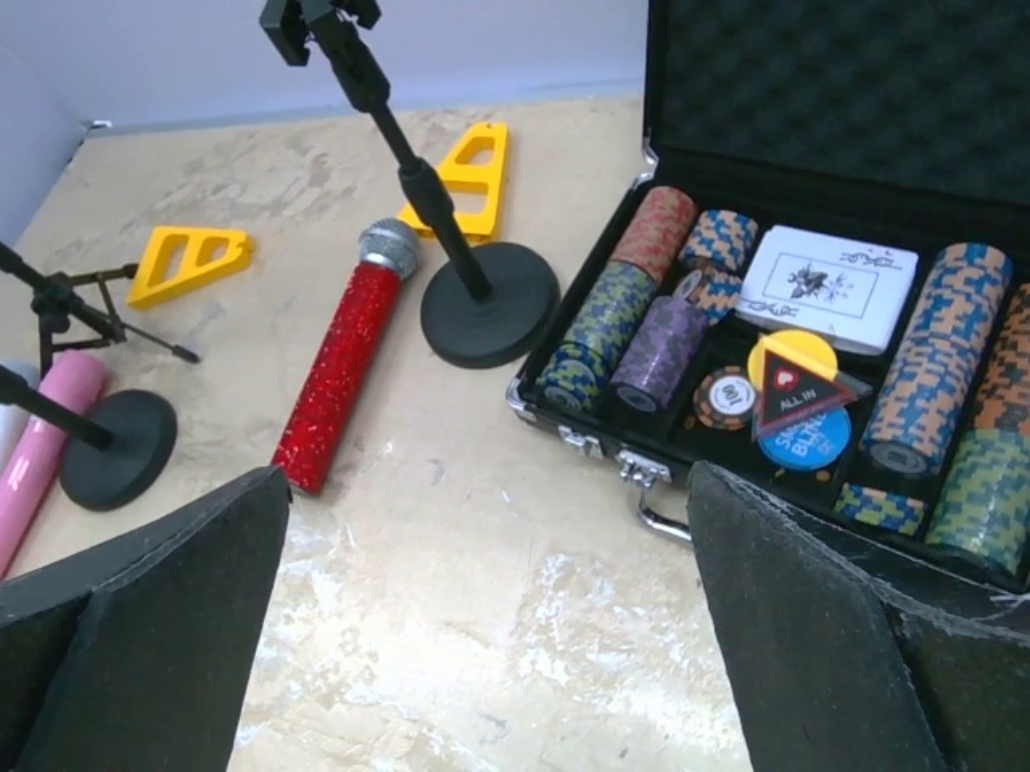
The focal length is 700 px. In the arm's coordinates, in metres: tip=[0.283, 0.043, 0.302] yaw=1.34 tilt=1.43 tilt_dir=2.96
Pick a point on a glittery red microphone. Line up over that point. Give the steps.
Glittery red microphone: at (388, 242)
Where the gripper would land: (661, 736)
Error right in the image ≈ -0.153 m
Error up in the image ≈ 0.350 m
Image right, in the arm's axes = (cos(yaw), sin(yaw)) = (cos(1.34), sin(1.34)) = (0.229, 0.973)
Image up, in the arm's axes = (-sin(yaw), cos(yaw)) = (-0.973, 0.229)
Move = error right × image right + error up × image up = -0.153 × (0.229, 0.973) + 0.350 × (-0.973, 0.229) = (-0.376, -0.069) m
Goal = tip + move = (0.283, 0.043) + (-0.376, -0.069) = (-0.093, -0.026) m
Distance to move = √((-0.376)² + (-0.069)²) = 0.382 m
Lined up already (within 0.02 m)? 0.382 ≥ 0.02, so no
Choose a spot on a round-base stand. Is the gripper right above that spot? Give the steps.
Round-base stand: at (483, 333)
Where the gripper would land: (661, 736)
Error right in the image ≈ -0.088 m
Error up in the image ≈ 0.269 m
Image right, in the arm's axes = (cos(yaw), sin(yaw)) = (cos(1.34), sin(1.34)) = (0.229, 0.973)
Image up, in the arm's axes = (-sin(yaw), cos(yaw)) = (-0.973, 0.229)
Move = error right × image right + error up × image up = -0.088 × (0.229, 0.973) + 0.269 × (-0.973, 0.229) = (-0.282, -0.024) m
Goal = tip + move = (0.283, 0.043) + (-0.282, -0.024) = (0.001, 0.019) m
Distance to move = √((-0.282)² + (-0.024)²) = 0.283 m
Lined up (within 0.02 m)? 0.283 ≥ 0.02, so no
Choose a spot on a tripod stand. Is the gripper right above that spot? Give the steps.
Tripod stand: at (493, 293)
Where the gripper would land: (661, 736)
Error right in the image ≈ -0.078 m
Error up in the image ≈ 0.301 m
Image right, in the arm's axes = (cos(yaw), sin(yaw)) = (cos(1.34), sin(1.34)) = (0.229, 0.973)
Image up, in the arm's axes = (-sin(yaw), cos(yaw)) = (-0.973, 0.229)
Move = error right × image right + error up × image up = -0.078 × (0.229, 0.973) + 0.301 × (-0.973, 0.229) = (-0.311, -0.007) m
Goal = tip + move = (0.283, 0.043) + (-0.311, -0.007) = (-0.028, 0.036) m
Distance to move = √((-0.311)² + (-0.007)²) = 0.311 m
Lined up (within 0.02 m)? 0.311 ≥ 0.02, so no
